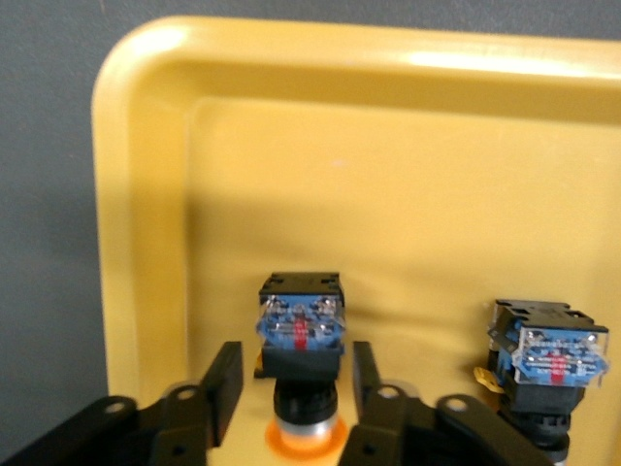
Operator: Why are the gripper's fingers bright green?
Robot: The gripper's fingers are actually black, not green.
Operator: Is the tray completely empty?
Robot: No, there are switch-like components in it.
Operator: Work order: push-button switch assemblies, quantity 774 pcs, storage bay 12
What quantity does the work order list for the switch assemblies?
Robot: 774 pcs
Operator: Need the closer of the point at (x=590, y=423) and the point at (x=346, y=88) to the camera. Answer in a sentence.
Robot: Checking the point at (x=590, y=423) against the point at (x=346, y=88), the one with less depth is the point at (x=346, y=88).
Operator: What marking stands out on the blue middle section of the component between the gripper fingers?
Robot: There is a small red mark in the middle of the blue section.
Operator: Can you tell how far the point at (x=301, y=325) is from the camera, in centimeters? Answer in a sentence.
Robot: Along the camera's viewing axis, the point at (x=301, y=325) is 15.4 cm out.
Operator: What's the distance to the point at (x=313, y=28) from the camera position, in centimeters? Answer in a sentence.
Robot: The distance between the lens and the point at (x=313, y=28) is 12.6 cm.
